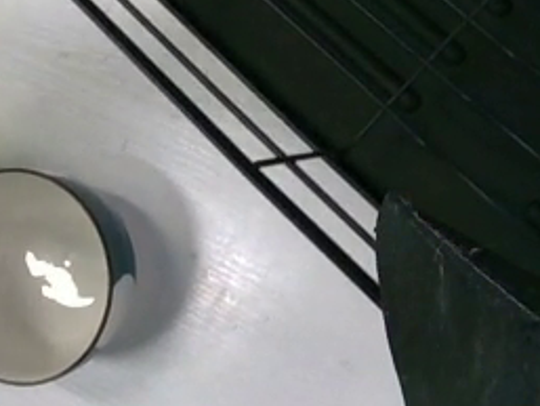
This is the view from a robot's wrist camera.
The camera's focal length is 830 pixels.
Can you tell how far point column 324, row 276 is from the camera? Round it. 44 cm or so.
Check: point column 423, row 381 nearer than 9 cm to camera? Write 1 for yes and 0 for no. 0
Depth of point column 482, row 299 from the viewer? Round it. Somewhere near 11 cm.
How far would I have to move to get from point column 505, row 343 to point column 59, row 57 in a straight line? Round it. About 42 cm, straight-line.
